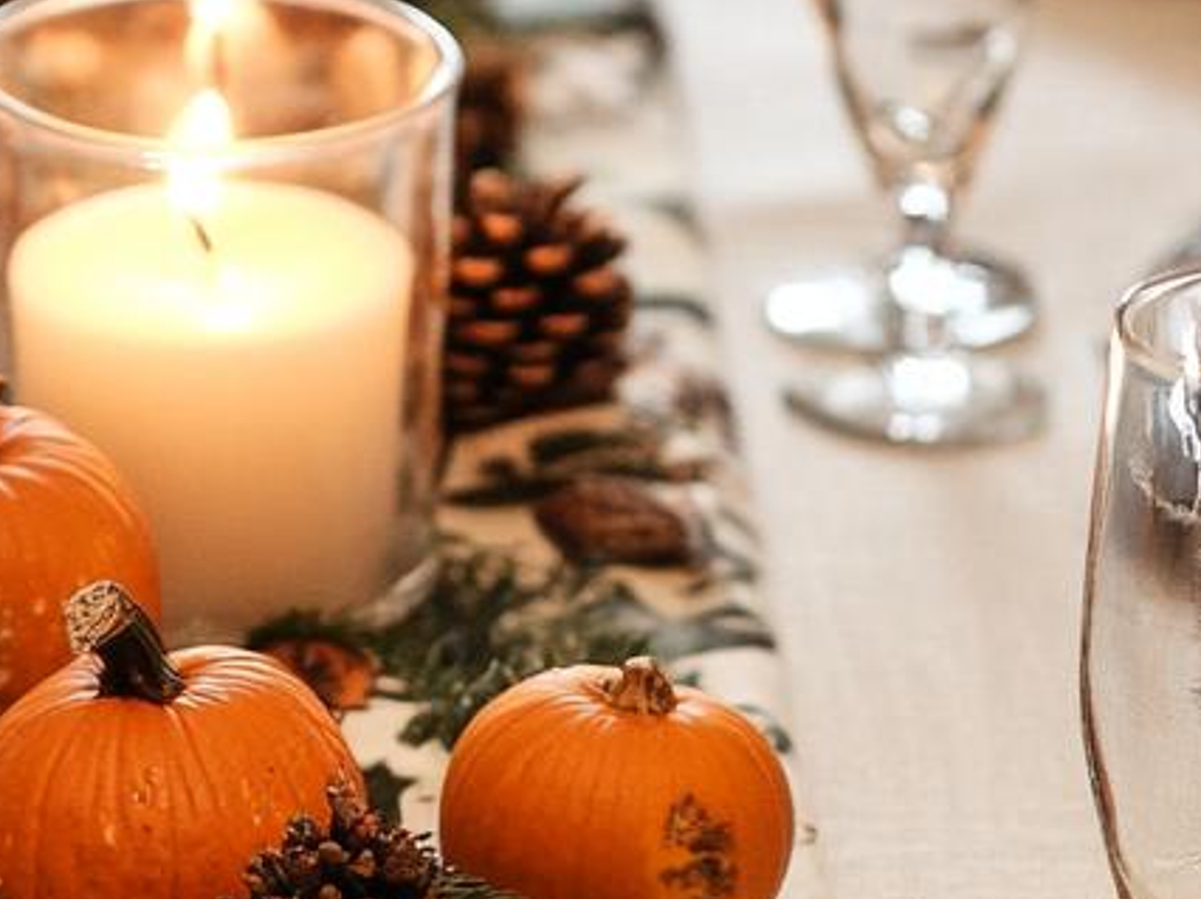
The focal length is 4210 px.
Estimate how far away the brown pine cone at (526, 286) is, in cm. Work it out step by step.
Edges: (487, 168), (485, 431)
Real size: about 6.9 cm
Size in the image = sqrt((487 - 485)^2 + (431 - 168)^2) = 263 px
Depth = focal length * real size / size in the image = 4210 * 6.9 / 263 = 110.5 cm
